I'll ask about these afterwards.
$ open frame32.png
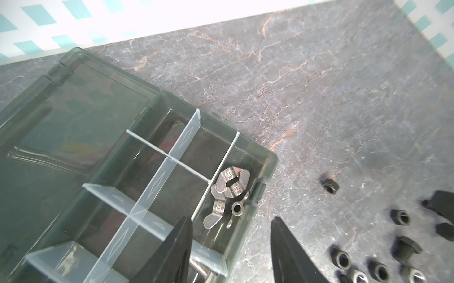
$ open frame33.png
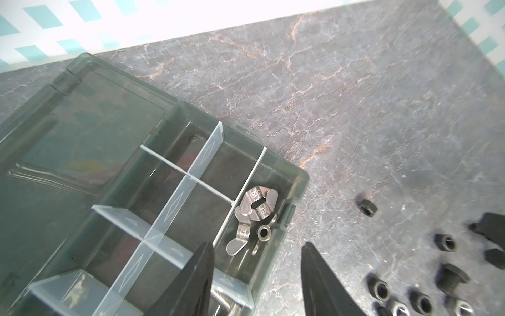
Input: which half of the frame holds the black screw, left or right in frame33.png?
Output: right
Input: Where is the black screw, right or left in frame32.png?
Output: right
